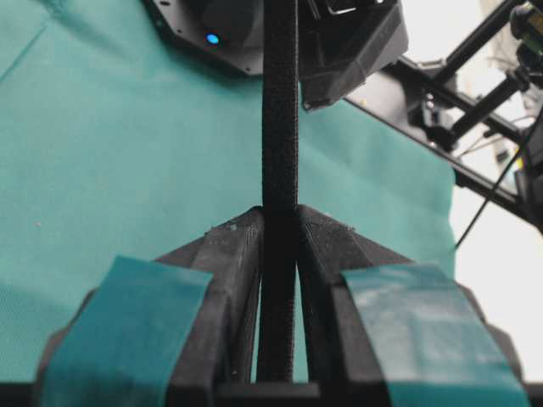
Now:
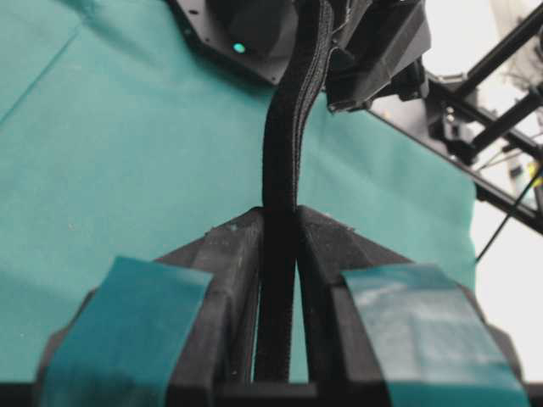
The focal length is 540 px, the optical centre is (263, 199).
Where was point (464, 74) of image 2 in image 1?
[443, 60]
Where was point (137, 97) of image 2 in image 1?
[108, 91]
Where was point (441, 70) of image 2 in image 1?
[420, 57]
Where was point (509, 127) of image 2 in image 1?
[488, 112]
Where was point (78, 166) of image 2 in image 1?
[48, 163]
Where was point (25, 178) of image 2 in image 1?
out of view
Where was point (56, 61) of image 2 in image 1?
[24, 56]
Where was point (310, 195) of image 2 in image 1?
hidden
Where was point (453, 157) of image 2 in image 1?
[433, 143]
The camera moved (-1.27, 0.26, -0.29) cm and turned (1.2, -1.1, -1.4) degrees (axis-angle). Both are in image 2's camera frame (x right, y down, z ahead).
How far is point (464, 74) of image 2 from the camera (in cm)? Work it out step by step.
Same point in image 1: (443, 60)
Lens distortion: small
Corrected for the turn = (443, 60) rotated by (-1.2, 1.1, 1.4) degrees = (457, 76)
Parallax in x = 457 − 464 = -7 px, too small to triangulate
Depth by eye ≈ 84.7 cm
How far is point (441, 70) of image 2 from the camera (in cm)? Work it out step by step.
Same point in image 1: (420, 57)
Lens distortion: small
Corrected for the turn = (420, 57) rotated by (-1.2, 1.1, 1.4) degrees = (434, 72)
Parallax in x = 434 − 441 = -7 px, too small to triangulate
Depth by eye ≈ 85.3 cm
